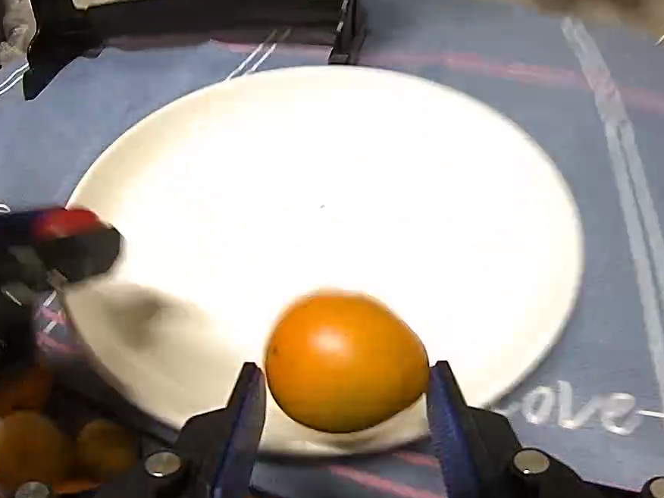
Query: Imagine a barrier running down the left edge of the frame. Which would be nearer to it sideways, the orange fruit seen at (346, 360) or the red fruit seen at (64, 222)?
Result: the red fruit
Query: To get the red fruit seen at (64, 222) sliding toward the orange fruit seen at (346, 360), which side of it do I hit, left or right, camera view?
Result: left
